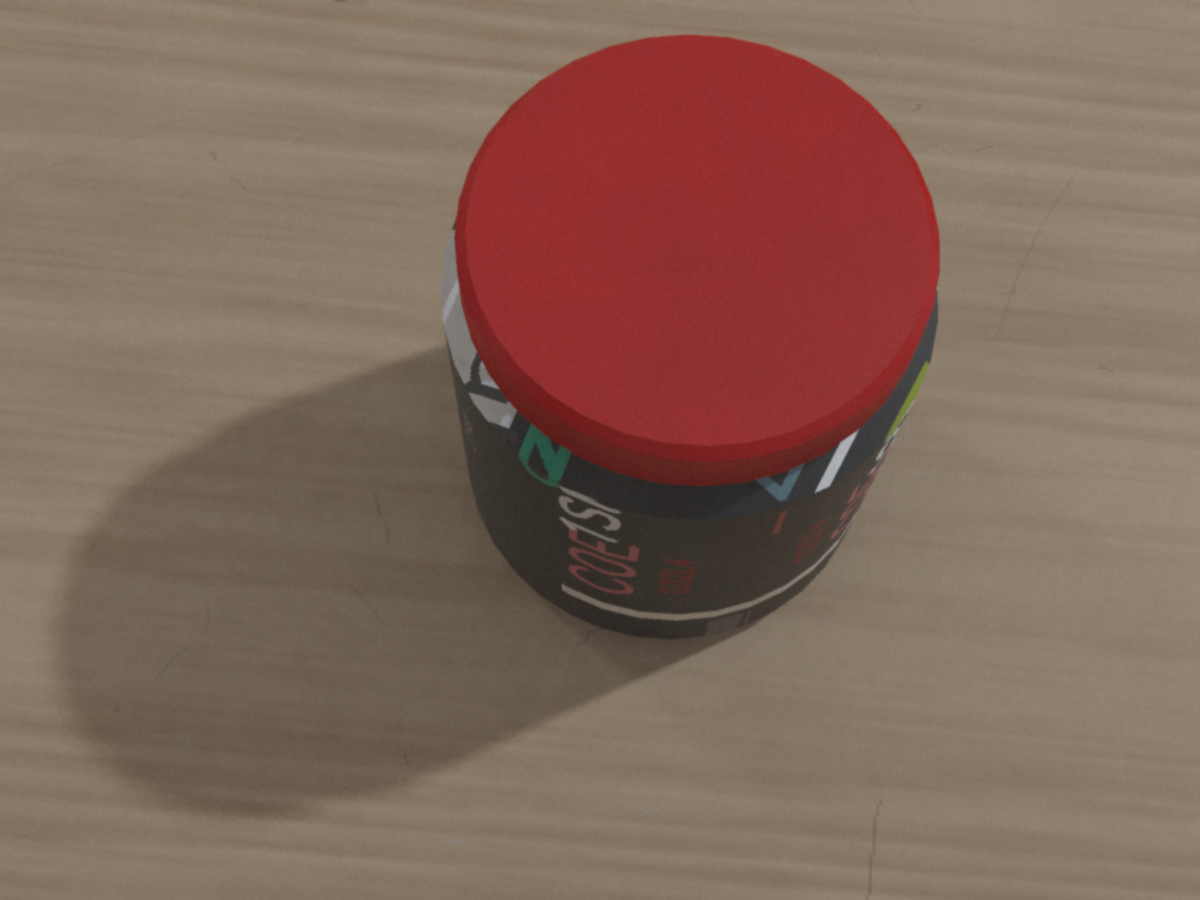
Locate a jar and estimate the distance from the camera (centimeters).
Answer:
[685, 327], 25.6 centimeters

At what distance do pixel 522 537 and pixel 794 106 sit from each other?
0.10 metres

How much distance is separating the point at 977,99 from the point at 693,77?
0.489ft

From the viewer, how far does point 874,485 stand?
0.36 metres

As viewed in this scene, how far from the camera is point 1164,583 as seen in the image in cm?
35.0

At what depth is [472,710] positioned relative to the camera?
0.34m

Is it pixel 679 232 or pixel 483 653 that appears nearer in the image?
pixel 679 232

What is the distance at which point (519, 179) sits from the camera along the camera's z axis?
0.872ft

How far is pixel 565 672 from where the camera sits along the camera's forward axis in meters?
0.34

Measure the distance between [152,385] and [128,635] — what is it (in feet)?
0.20

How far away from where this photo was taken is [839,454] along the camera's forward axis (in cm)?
26.6

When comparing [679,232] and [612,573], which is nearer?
[679,232]

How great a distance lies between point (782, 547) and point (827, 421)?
0.05 meters

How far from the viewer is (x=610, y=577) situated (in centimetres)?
30.2

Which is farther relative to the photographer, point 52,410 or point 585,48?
point 585,48

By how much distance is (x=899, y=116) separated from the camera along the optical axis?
39.5 cm

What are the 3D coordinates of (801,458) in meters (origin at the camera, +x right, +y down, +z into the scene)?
(0.033, 0.001, 0.258)

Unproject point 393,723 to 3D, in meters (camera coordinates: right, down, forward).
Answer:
(-0.045, 0.059, 0.335)
